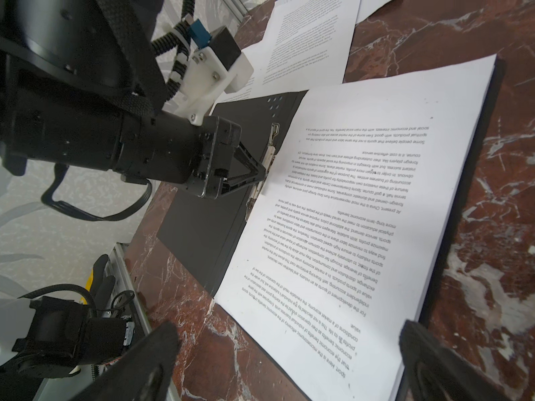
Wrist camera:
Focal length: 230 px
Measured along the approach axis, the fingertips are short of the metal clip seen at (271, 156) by 255 millimeters.
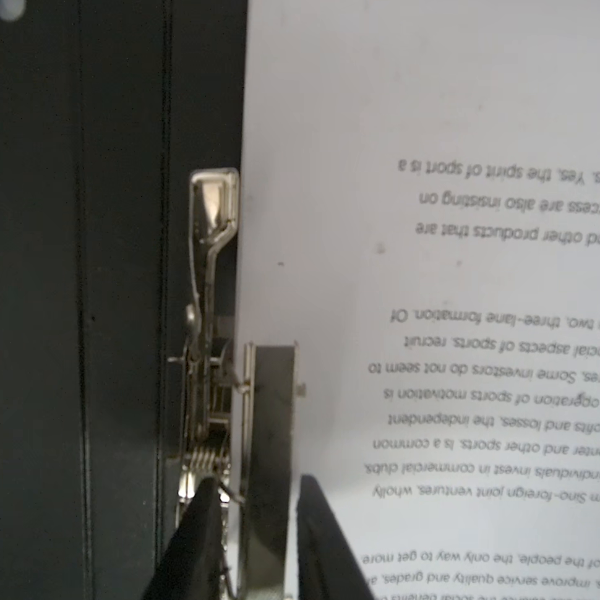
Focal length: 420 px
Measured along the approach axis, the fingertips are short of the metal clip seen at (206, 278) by 26 millimeters.
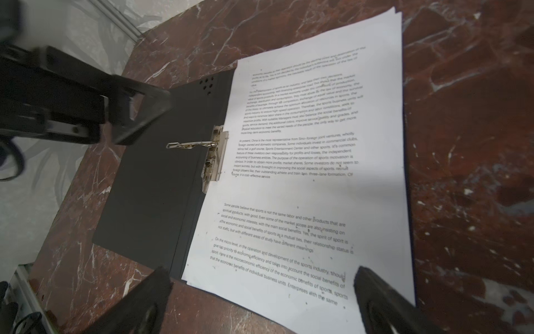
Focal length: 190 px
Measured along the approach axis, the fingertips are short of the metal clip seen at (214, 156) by 190 millimeters.
